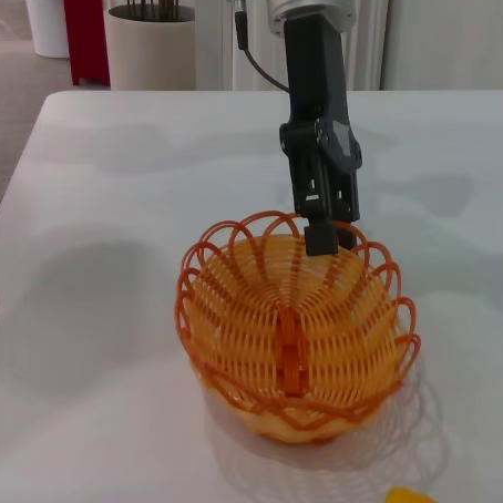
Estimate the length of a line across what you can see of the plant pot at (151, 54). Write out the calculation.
Physical span ≈ 28.5 cm
Edges: (108, 48), (194, 48)
Span in the image = 194 - 108 = 86 px
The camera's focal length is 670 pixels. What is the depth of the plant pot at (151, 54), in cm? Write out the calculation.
Depth = focal length * physical span / span in the image = 670 * 28.5 / 86 = 222.0 cm
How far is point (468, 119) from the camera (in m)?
0.792
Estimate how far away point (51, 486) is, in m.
0.297
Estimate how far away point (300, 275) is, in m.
0.430
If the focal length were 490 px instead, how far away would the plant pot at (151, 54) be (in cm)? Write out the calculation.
Depth = focal length * physical span / span in the image = 490 * 28.5 / 86 = 162.4 cm
